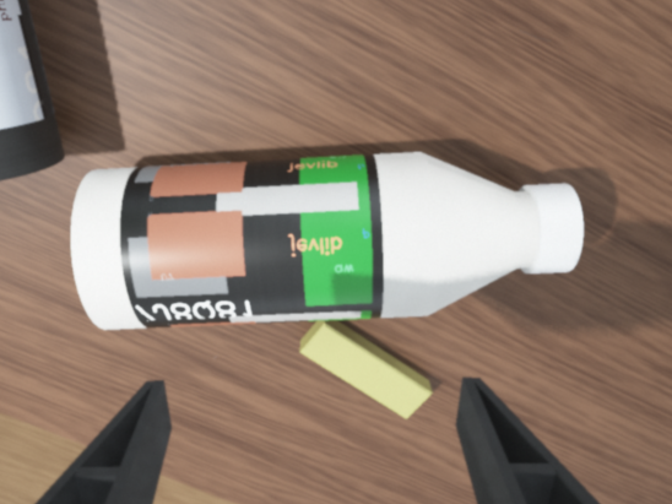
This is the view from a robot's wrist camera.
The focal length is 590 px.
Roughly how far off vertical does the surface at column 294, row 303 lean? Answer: Around 66 deg
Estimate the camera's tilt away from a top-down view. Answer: Around 23 deg
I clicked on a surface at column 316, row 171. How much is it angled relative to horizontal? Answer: Around 73 deg
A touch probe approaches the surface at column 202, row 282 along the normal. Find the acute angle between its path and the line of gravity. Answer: Around 2 deg
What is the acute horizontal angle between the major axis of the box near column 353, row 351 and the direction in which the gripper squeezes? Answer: Around 37 deg
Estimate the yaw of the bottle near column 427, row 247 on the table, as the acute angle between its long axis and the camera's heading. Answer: Around 88 deg
